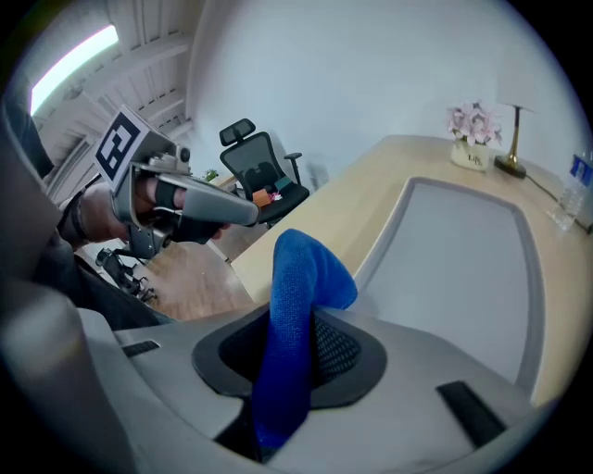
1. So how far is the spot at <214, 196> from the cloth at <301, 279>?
That's roughly 10.6cm.
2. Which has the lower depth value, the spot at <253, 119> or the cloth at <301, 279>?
The cloth at <301, 279>.
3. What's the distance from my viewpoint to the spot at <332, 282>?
The depth is 11.7cm.
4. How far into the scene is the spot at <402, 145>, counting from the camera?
It's roughly 44.8cm from the lens.
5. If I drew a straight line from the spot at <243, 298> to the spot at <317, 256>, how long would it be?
It comes to 136.9cm.
